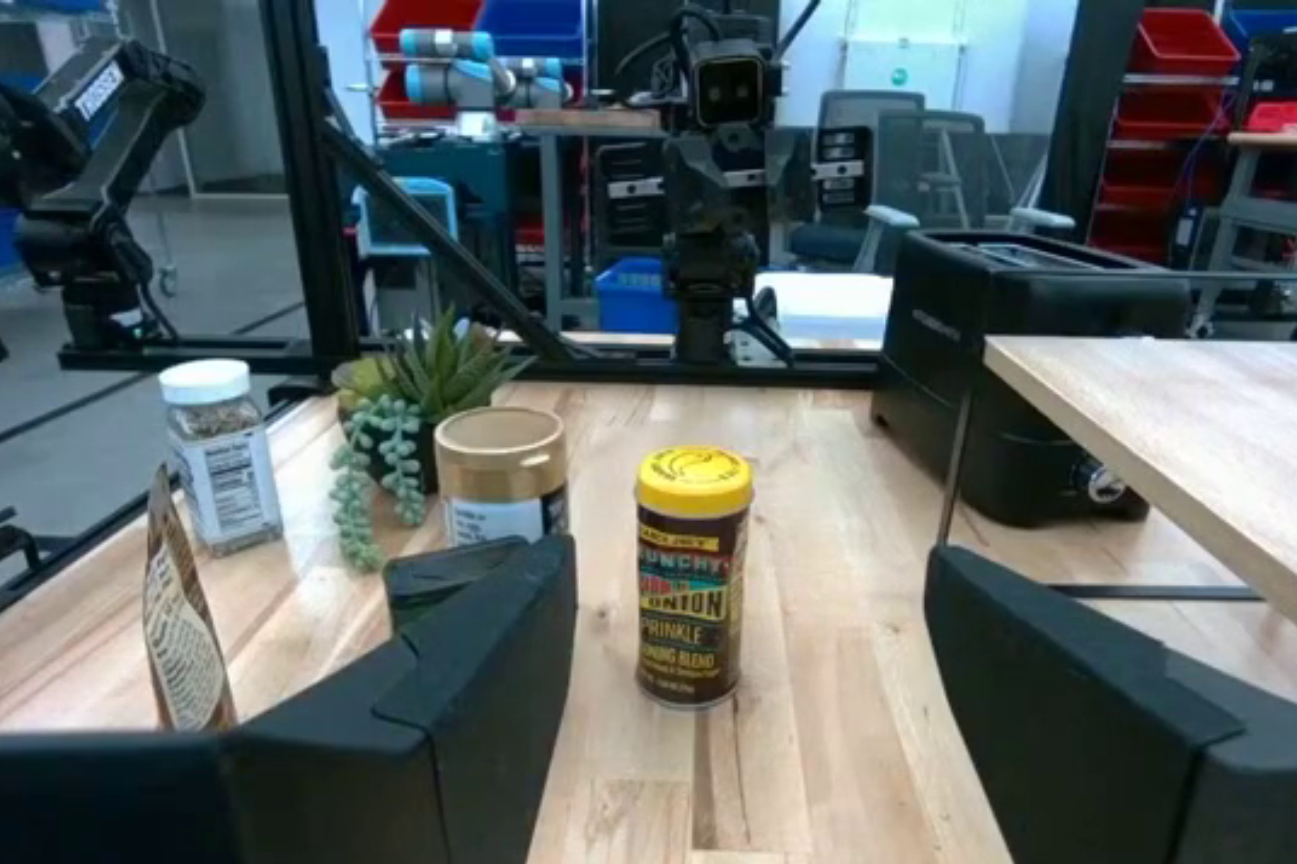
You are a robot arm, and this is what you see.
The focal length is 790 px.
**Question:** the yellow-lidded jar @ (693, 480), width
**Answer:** About 4.4 centimeters.

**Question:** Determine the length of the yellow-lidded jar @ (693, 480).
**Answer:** Probably 11.5 centimeters.

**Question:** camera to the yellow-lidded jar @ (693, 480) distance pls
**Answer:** 31.5 centimeters, roughly.

